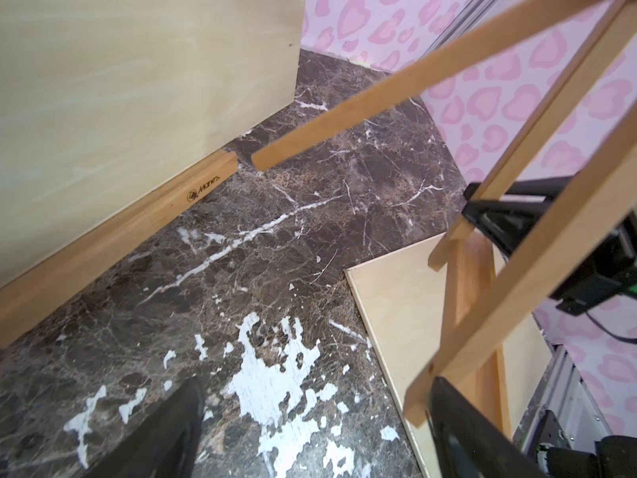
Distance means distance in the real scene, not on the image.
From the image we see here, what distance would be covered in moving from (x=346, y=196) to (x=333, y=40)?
13.59 inches

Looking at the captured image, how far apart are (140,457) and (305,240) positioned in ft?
0.897

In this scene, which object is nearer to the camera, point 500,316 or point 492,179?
point 500,316

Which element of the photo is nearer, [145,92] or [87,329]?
[145,92]

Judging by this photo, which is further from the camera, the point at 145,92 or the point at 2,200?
the point at 145,92

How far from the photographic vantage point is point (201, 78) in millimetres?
195

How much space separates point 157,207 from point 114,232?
0.031m

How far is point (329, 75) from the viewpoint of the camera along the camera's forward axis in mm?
500

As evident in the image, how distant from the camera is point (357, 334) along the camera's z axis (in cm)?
32.2

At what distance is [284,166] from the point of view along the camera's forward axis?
35.5cm

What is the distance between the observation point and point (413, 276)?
408 mm

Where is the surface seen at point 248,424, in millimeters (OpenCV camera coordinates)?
(-60, 147, 228)

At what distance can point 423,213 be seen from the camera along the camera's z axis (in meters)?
0.502

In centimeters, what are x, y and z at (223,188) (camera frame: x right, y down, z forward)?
(-10.5, -5.2, 29.5)

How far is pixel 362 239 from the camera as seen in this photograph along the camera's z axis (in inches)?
15.20

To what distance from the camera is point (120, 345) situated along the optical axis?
0.200 metres

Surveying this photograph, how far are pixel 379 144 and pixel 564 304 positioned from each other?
0.374m

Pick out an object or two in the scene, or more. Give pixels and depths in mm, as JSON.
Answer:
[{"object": "wooden ledge", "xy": [106, 248], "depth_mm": 168}]
